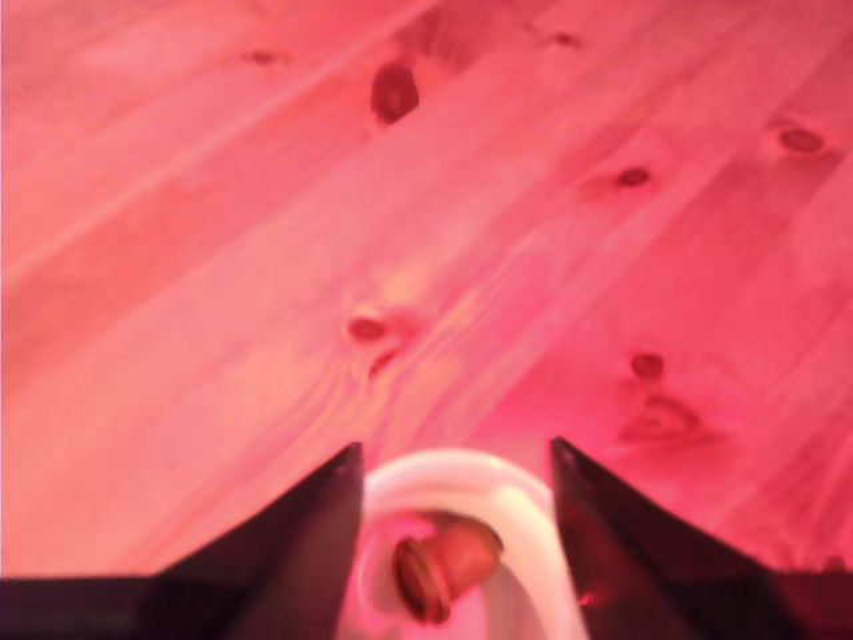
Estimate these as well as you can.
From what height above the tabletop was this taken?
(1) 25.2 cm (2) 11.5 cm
1
